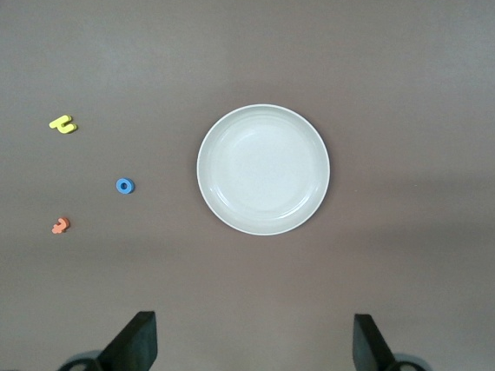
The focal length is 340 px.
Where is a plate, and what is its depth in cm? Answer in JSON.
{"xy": [263, 162], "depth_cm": 51.7}
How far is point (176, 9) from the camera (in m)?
0.470
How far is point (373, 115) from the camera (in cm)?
49.9
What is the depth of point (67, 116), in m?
0.505
